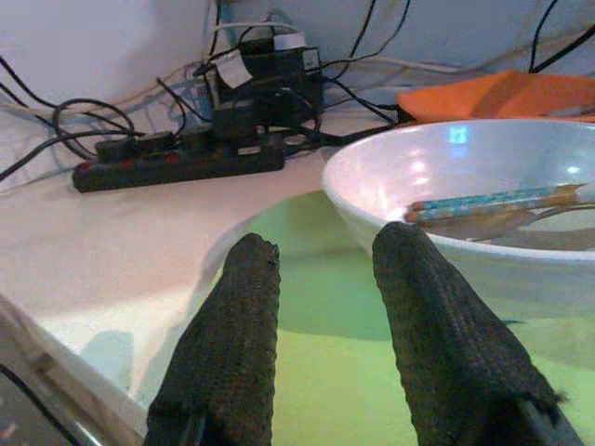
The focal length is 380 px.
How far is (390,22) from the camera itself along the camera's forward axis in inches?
20.63

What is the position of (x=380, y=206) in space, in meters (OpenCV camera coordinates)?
(0.047, -0.009, 0.218)

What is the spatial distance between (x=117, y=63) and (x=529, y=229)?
581 mm

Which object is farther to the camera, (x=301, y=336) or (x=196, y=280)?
(x=196, y=280)

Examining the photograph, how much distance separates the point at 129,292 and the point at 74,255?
0.094 metres

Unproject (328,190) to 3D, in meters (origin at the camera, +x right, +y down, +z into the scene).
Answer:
(0.013, -0.015, 0.175)

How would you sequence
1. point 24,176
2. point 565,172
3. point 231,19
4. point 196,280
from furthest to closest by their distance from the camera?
point 231,19 > point 24,176 > point 196,280 > point 565,172

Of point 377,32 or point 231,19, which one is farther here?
point 231,19

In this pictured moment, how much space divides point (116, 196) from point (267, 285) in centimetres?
38.6

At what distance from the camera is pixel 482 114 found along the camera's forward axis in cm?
39.1

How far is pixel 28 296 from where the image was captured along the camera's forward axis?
0.255 m

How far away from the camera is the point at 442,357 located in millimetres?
61

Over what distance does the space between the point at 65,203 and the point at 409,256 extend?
1.427ft

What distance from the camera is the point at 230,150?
41.8 cm

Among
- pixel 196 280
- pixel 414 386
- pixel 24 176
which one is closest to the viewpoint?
pixel 414 386

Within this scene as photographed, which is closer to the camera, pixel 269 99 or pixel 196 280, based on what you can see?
pixel 196 280

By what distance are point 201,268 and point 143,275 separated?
42 millimetres

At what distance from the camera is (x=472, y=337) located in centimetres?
6.0

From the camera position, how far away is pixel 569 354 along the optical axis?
5.90 inches

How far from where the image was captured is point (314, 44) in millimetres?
606

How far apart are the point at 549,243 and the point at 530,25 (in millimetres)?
388

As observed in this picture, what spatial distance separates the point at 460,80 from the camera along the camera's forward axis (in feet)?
1.617

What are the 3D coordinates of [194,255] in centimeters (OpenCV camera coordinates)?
(-7.6, 2.4, 27.2)
